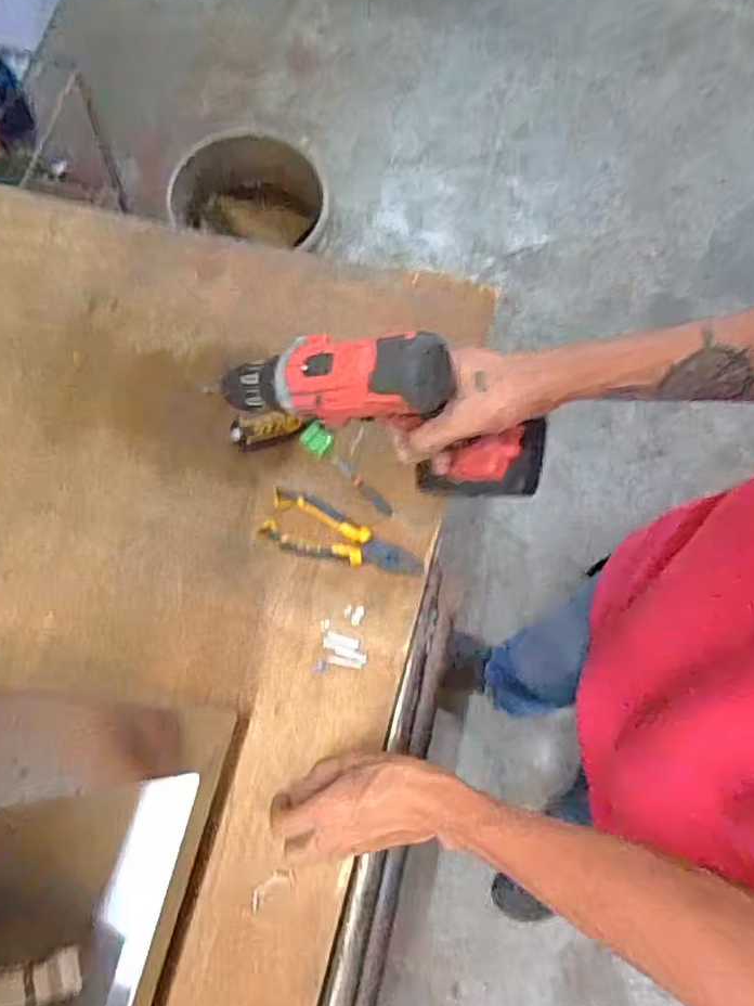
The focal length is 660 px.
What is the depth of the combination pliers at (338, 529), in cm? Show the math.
Edge pixels: (271, 513), (423, 570)
Physical size across the view ≈ 16.2 cm
Size in the image = √((423 - 271)² + (570 - 513)²) = 162 px
Distance = focal length × physical size / size in the image = 660 × 16.2 / 162 = 66.0 cm
